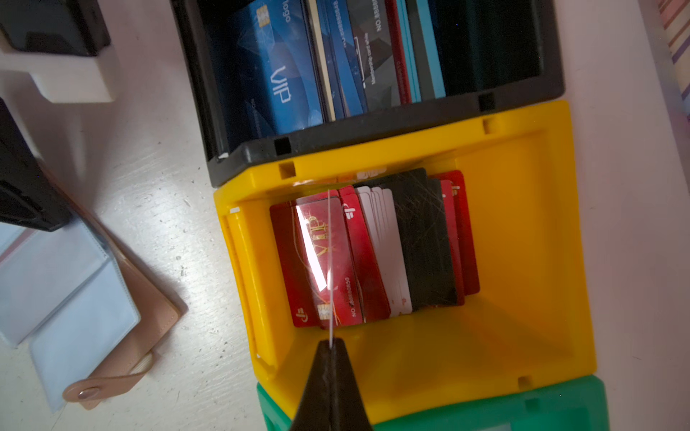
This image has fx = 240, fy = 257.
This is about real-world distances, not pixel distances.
Measured point to point, point (231, 186) and point (444, 394) are 13.9 cm apart.
The camera is separated from point (440, 129) by 10.3 cm.
In this image, the depth of point (582, 105) is roughly 17.9 cm.
